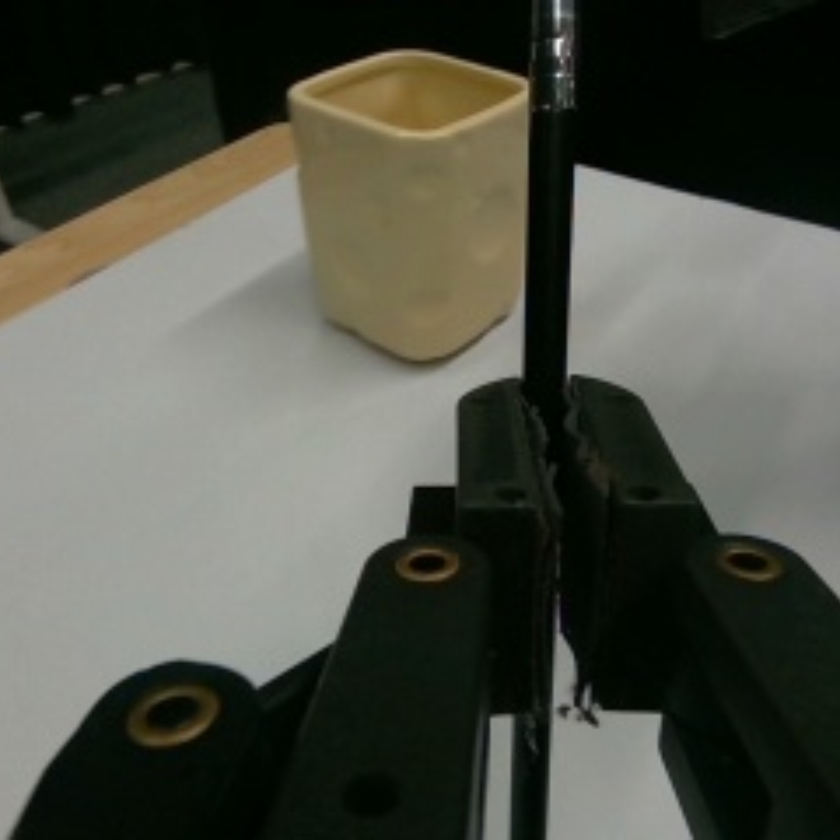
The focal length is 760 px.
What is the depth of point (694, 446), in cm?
32.1
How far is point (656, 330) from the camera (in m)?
0.382
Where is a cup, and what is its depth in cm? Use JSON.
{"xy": [418, 173], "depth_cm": 28.7}
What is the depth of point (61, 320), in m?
0.377
